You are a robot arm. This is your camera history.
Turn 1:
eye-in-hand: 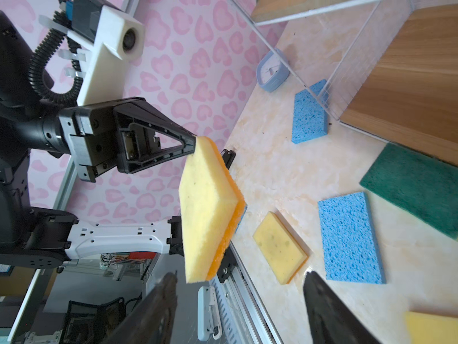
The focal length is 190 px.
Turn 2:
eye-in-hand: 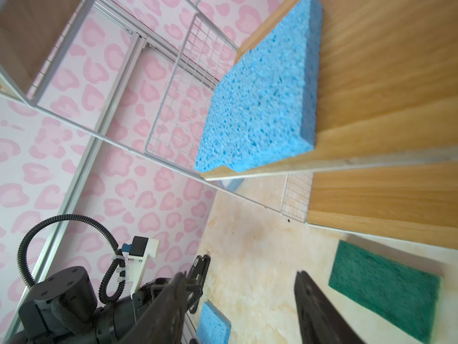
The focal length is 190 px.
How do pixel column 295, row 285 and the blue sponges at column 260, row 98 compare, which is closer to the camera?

Should be pixel column 295, row 285.

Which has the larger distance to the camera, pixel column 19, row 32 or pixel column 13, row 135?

That's pixel column 13, row 135.

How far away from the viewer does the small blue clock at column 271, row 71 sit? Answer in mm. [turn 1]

It's about 538 mm away.

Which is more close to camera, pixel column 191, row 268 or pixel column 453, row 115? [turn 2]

Pixel column 453, row 115, I think.

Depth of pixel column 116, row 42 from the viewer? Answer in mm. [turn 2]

Its depth is about 598 mm.

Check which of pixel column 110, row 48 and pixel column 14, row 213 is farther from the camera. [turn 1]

Pixel column 14, row 213 sits farther back.

